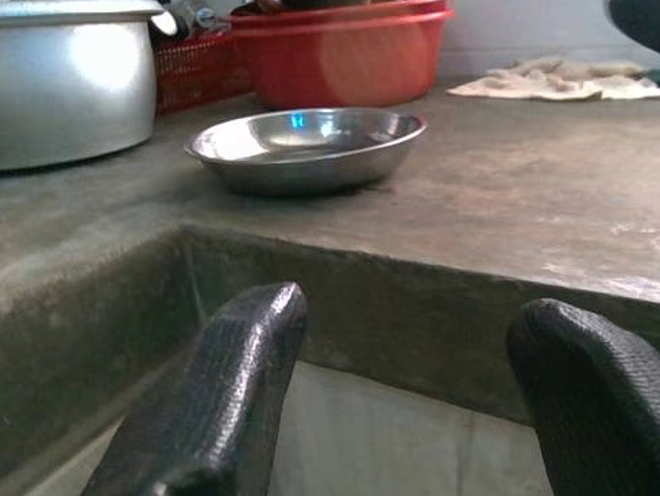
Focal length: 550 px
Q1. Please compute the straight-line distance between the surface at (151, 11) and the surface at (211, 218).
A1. 265 millimeters.

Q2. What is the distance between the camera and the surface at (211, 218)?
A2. 334 millimeters.

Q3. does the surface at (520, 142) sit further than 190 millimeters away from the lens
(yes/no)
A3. Yes.

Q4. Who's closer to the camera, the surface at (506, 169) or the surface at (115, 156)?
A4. The surface at (506, 169).

